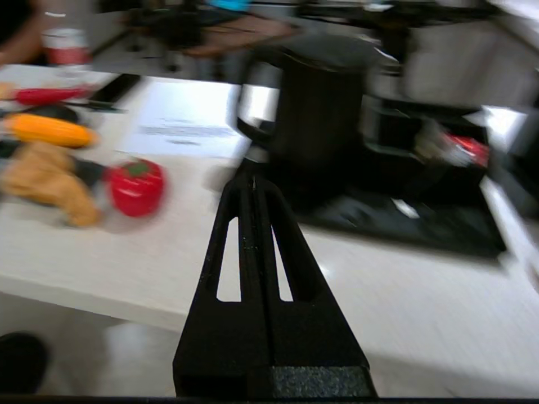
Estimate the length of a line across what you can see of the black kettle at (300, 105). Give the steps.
Real size ≈ 16.8 cm
Endpoints: (287, 165), (317, 34)
Size in pixels = sqrt((317 - 287)^2 + (165 - 34)^2) = 134 px
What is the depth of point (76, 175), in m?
0.514
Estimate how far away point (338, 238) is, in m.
0.450
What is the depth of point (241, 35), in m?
1.263
